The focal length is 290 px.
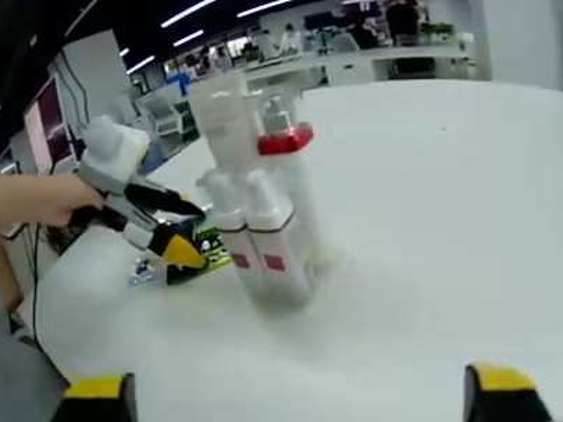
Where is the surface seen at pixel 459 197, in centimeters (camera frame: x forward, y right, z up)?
(29.4, 20.6, 2.0)

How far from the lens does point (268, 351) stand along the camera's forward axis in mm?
205

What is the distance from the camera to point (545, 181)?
26.8cm

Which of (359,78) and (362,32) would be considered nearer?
(359,78)

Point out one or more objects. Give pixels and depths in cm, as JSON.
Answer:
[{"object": "sachet", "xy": [216, 253], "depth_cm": 33.2}, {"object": "counter", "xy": [483, 231], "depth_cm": 24.0}]

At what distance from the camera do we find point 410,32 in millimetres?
3098

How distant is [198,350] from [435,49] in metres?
2.996

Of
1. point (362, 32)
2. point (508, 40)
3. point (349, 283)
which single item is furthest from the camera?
point (362, 32)

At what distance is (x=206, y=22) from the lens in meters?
4.621

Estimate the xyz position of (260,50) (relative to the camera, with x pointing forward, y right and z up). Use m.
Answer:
(4.850, -0.422, 3.011)

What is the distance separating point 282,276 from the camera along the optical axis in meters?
0.218

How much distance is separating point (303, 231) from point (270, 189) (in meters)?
0.054

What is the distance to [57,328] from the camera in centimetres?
30.1

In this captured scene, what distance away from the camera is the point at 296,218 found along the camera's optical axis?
22.5 cm

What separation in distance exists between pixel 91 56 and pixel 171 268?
524.1 centimetres

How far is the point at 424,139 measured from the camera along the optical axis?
44.8 centimetres

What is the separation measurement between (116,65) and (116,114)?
125.8 cm

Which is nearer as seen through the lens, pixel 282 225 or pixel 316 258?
pixel 282 225
